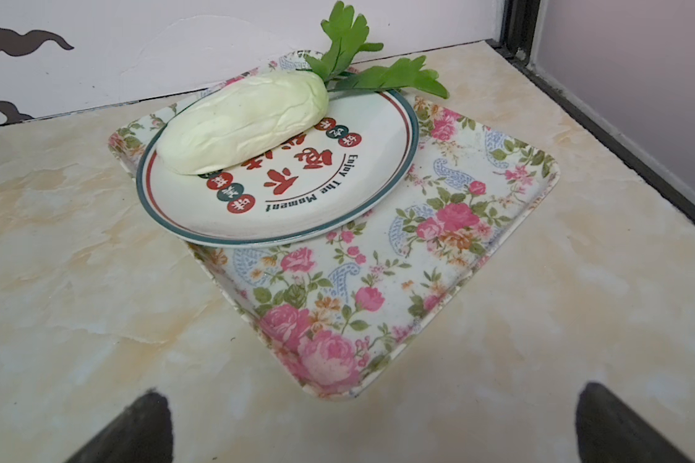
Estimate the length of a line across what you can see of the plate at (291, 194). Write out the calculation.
Real size ≈ 19.0 cm
Edges: (142, 203), (416, 149)
Apparent size = √((416 - 142)² + (203 - 149)²) = 279 px
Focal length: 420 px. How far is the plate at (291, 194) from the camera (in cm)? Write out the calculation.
Distance = focal length · real size / apparent size = 420 · 19.0 / 279 = 28.6 cm
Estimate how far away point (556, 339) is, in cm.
21.5
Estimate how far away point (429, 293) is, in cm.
23.7
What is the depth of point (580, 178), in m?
0.304
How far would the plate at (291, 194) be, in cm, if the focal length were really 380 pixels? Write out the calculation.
Distance = focal length · real size / apparent size = 380 · 19.0 / 279 = 25.9 cm
